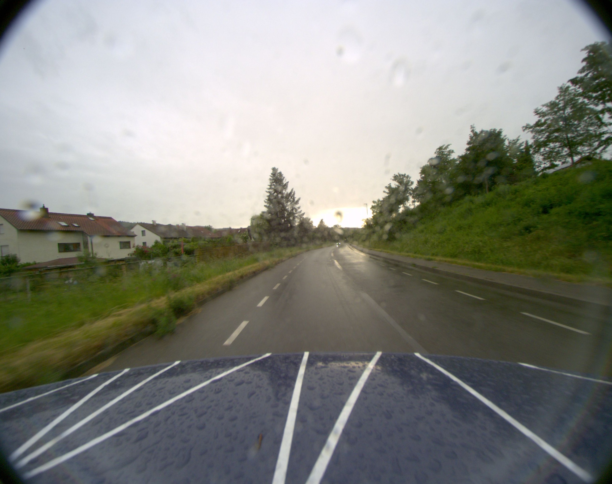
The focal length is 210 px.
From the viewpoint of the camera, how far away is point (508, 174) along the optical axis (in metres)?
25.0

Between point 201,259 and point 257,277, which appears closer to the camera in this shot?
point 257,277

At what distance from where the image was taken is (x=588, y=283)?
607 centimetres

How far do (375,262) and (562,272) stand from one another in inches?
371

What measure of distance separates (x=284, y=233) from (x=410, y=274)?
108 ft

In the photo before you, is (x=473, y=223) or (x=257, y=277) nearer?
(x=257, y=277)

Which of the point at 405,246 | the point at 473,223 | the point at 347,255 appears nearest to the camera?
the point at 473,223

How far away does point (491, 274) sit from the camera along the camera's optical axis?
863cm

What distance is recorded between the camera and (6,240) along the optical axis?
2615cm

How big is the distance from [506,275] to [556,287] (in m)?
1.92

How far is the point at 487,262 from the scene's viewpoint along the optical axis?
1073 centimetres

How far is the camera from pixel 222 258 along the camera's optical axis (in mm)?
16647

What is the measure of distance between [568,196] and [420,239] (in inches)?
407

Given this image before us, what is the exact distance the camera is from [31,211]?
2891 centimetres

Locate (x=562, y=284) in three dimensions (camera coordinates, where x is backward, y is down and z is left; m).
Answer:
(-6.41, 1.21, -7.60)

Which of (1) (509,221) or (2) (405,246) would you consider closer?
(1) (509,221)

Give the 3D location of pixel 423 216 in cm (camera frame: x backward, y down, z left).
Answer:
(-2861, -369, -1555)

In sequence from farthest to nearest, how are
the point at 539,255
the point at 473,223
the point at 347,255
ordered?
the point at 347,255 → the point at 473,223 → the point at 539,255

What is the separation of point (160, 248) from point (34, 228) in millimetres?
14234

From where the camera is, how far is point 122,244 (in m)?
35.1

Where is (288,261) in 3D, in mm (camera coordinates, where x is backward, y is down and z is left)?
(-18808, 1499, 1656)

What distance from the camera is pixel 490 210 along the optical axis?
49.4 feet

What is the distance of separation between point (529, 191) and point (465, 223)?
448 centimetres
